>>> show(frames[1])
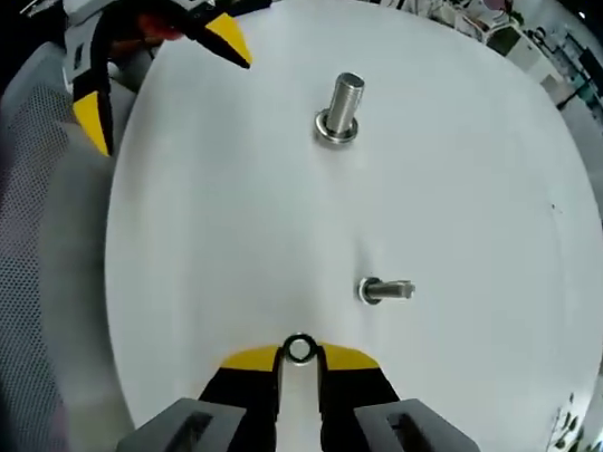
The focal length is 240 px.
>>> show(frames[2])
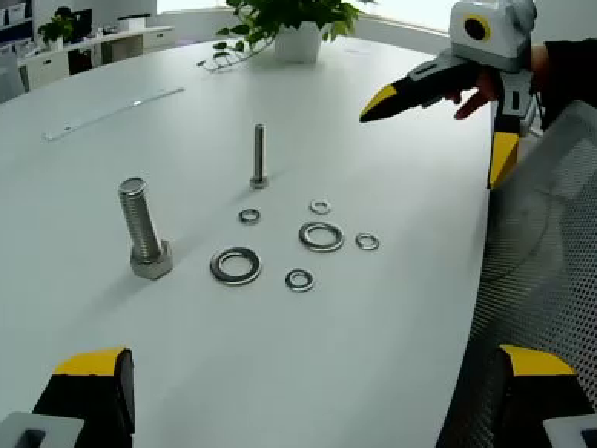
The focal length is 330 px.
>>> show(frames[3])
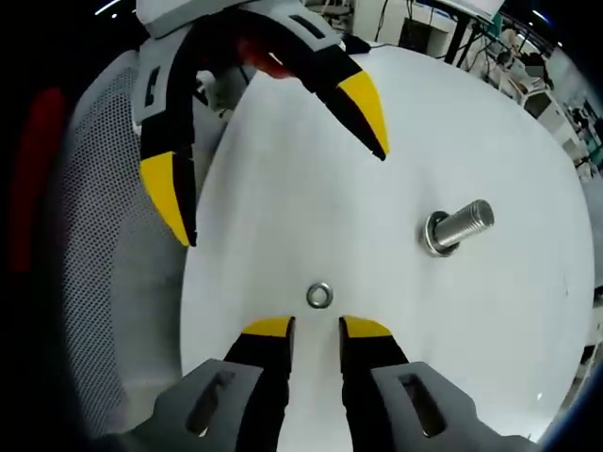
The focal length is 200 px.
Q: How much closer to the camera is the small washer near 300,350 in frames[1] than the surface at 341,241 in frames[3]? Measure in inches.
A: 1.2 in
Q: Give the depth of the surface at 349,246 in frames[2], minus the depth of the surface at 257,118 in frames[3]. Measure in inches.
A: 2.3 in
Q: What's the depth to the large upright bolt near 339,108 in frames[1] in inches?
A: 6.0 in
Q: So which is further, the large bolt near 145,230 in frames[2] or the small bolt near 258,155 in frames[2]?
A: the small bolt
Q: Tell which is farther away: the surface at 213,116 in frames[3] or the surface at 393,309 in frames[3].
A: the surface at 213,116 in frames[3]
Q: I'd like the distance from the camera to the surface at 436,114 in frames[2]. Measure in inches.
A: 22.3 in
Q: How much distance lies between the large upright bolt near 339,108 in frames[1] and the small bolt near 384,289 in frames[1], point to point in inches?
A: 4.9 in
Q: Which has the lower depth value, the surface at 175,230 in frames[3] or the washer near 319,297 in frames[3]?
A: the surface at 175,230 in frames[3]
